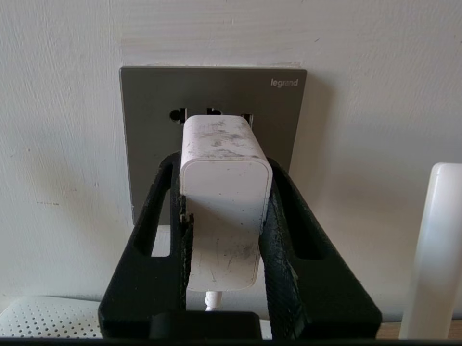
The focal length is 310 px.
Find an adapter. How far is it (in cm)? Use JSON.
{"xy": [224, 191], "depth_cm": 10.3}
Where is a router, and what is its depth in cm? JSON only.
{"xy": [44, 316], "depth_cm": 20.3}
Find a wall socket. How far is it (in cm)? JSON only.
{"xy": [153, 120], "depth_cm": 16.1}
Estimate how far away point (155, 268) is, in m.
0.08
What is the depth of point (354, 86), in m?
0.16
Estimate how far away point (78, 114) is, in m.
0.17
